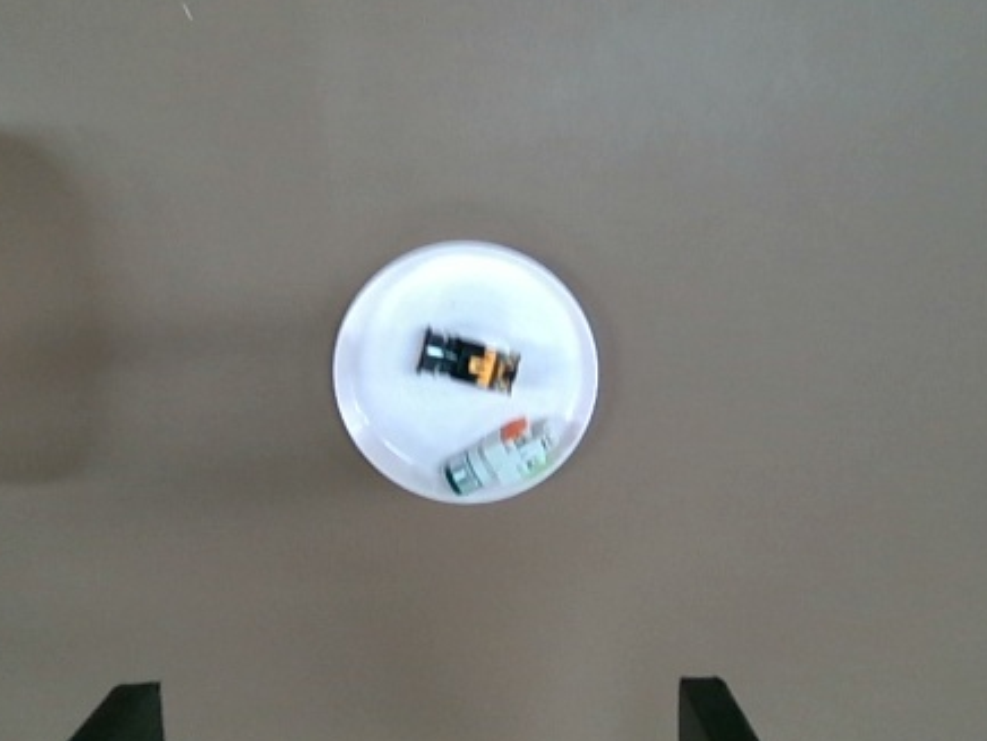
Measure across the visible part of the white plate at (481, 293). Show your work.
Physical span: about 18.5 cm
Edges: (333, 372), (596, 372)
Apparent span = 596 - 333 = 263 px
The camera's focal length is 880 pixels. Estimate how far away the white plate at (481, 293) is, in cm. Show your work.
Depth = focal length * physical span / apparent span = 880 * 18.5 / 263 = 61.9 cm
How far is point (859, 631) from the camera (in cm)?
66.8
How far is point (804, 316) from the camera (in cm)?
61.5
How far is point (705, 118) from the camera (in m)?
0.587
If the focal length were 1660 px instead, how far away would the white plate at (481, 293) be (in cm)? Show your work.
Depth = focal length * physical span / apparent span = 1660 * 18.5 / 263 = 116.8 cm
